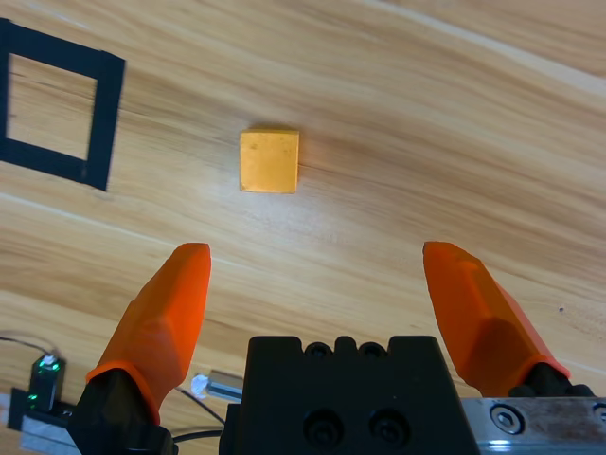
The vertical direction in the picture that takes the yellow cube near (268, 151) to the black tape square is up.
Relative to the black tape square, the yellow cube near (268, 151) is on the right in the image.
